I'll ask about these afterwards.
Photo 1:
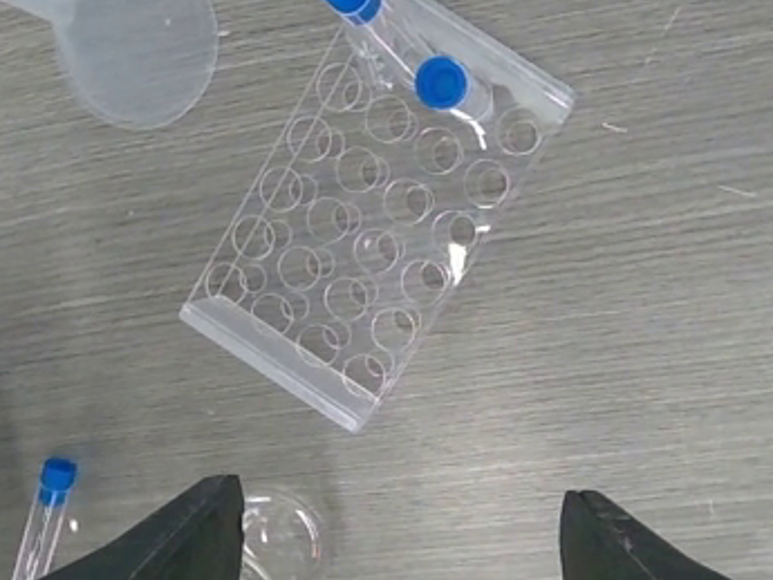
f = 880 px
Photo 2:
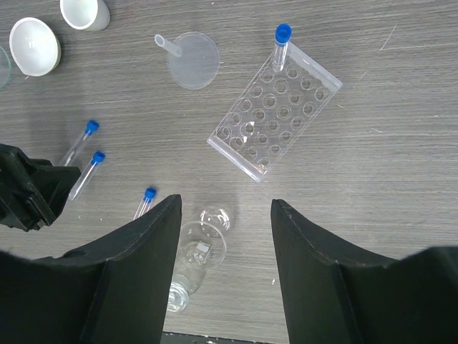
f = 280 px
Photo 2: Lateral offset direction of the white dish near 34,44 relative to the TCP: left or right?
Left
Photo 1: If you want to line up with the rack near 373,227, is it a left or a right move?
Left
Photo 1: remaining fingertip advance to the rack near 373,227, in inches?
6.8 inches
